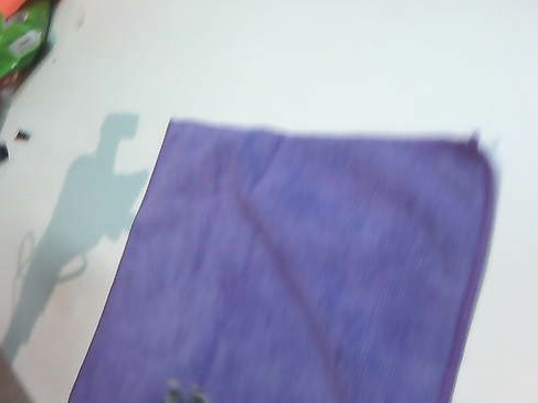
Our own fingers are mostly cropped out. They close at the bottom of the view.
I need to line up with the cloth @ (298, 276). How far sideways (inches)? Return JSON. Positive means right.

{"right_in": 1.7}

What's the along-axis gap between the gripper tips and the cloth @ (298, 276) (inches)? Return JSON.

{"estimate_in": 6.8}

